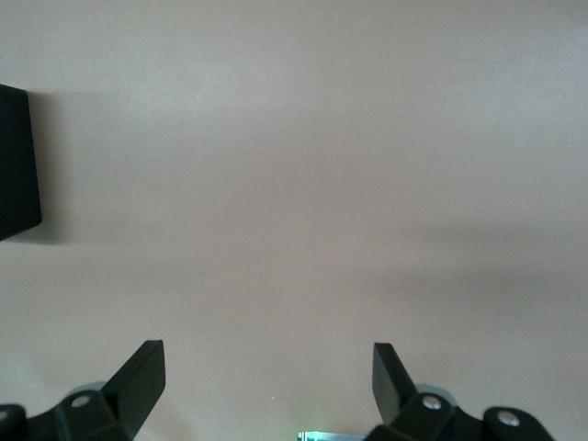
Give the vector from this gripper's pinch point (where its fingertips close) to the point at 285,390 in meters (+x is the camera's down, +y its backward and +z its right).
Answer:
(0.247, -0.482, -0.009)

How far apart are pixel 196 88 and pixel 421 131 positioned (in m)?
0.345

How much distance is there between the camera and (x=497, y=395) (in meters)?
0.609

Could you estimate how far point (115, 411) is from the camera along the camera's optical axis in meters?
0.112

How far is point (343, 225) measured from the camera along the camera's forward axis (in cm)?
56.7

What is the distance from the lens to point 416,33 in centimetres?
49.5

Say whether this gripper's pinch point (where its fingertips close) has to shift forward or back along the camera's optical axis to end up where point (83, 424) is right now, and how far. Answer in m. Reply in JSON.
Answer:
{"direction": "back", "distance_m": 0.067}

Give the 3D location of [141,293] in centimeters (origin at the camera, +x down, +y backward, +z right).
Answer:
(12.7, -62.8, -27.4)

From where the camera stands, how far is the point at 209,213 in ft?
1.913

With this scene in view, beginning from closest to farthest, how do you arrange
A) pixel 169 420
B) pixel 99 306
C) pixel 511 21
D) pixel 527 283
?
pixel 511 21 → pixel 527 283 → pixel 99 306 → pixel 169 420

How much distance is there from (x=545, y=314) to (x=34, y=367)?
3.051 ft

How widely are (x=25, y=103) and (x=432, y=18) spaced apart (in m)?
0.632

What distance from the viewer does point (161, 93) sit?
546 millimetres

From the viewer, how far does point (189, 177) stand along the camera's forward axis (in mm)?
573

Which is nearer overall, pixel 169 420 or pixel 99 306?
pixel 99 306

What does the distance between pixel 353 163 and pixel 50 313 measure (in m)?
0.614

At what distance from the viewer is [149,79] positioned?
0.543 metres

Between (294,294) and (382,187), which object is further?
(294,294)

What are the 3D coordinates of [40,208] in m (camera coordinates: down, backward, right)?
(-0.024, -0.609, -0.442)

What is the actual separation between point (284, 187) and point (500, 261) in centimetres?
35.9

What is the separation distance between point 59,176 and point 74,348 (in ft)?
1.071

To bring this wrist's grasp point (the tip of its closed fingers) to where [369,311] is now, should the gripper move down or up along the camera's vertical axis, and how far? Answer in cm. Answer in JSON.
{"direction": "down", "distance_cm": 9.1}

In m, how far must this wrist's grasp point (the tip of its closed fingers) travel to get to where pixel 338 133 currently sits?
0.425

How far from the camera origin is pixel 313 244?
1.897ft

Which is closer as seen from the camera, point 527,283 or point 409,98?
point 409,98

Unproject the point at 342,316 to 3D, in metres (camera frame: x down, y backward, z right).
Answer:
(0.160, -0.602, 0.078)

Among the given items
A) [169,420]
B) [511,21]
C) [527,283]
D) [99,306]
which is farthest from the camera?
[169,420]
